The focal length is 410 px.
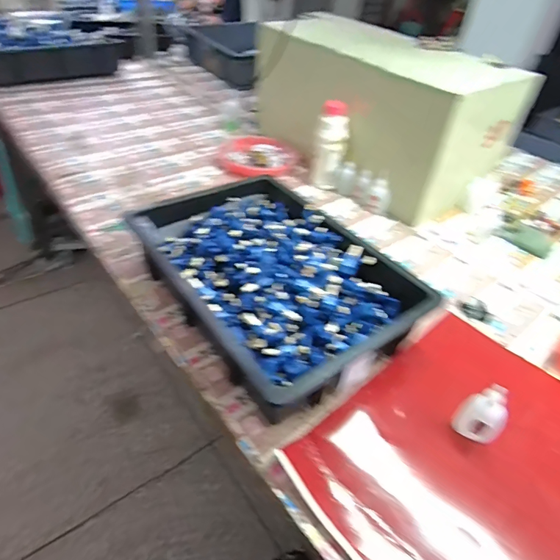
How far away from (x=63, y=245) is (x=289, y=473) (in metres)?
1.63

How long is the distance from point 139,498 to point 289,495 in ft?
2.58

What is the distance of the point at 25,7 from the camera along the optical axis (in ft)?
6.94

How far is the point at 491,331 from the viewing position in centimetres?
66.6

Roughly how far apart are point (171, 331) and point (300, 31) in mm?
706

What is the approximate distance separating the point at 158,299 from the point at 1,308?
1.26 m

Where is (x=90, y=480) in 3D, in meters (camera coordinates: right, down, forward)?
(-0.501, 0.530, 1.082)

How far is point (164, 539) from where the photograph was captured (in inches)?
39.74

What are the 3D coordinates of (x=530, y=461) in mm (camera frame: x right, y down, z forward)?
(292, 211, 477)

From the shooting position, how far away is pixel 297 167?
3.392ft

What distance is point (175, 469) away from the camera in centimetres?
111.8

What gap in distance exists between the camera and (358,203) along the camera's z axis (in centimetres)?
93.9

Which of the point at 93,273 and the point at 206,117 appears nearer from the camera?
the point at 206,117

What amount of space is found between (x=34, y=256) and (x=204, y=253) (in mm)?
1423

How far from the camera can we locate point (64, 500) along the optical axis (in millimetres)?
1051

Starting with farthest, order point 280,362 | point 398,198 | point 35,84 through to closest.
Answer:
point 35,84, point 398,198, point 280,362

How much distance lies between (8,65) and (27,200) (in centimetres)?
56.9

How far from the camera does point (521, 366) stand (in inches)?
23.01

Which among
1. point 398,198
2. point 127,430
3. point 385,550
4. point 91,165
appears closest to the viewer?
point 385,550

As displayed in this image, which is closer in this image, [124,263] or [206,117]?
[124,263]

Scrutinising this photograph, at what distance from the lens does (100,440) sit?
1162 millimetres

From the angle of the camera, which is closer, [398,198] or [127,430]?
[398,198]

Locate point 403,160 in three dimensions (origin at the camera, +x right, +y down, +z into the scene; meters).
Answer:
(0.257, -0.249, 0.856)
